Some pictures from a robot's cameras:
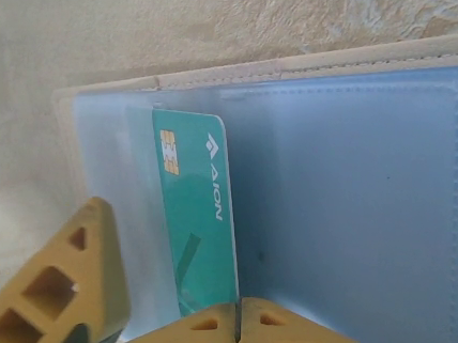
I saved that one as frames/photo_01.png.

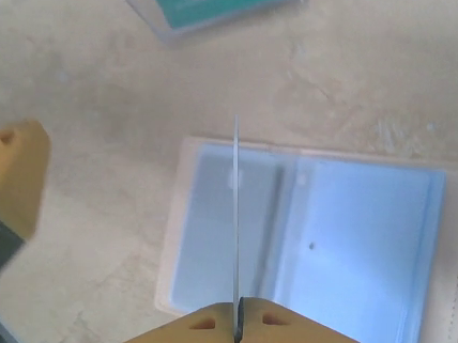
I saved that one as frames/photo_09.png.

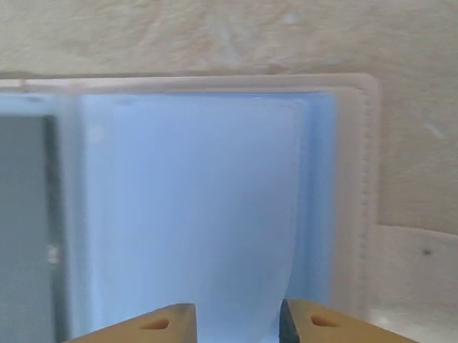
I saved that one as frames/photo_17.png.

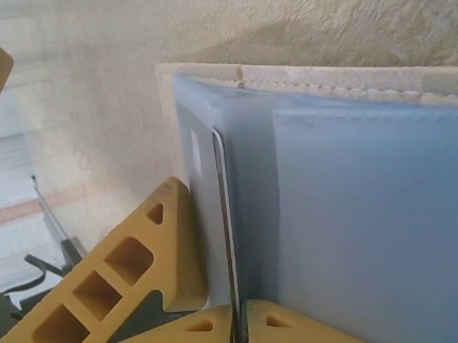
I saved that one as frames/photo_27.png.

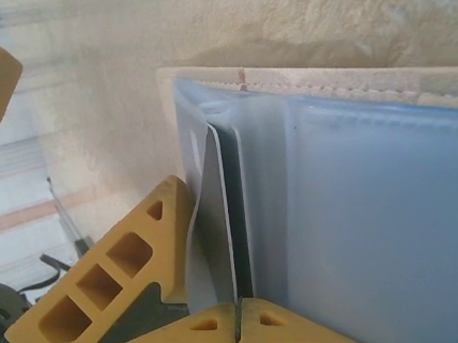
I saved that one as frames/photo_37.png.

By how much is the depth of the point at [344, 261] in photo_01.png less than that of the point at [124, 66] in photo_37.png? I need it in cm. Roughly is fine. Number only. 9
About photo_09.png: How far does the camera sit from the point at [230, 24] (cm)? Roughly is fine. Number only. 26
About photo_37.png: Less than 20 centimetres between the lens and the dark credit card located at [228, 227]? yes
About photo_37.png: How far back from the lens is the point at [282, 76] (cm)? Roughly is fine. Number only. 9
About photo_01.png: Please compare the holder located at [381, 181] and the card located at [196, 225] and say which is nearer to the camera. holder
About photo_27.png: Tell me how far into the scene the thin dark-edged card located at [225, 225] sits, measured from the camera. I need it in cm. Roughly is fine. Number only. 10
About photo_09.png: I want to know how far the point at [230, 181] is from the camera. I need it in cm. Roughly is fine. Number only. 24
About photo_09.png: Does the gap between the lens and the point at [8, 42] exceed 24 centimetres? yes
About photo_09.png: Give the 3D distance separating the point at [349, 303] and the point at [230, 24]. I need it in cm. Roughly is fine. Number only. 18
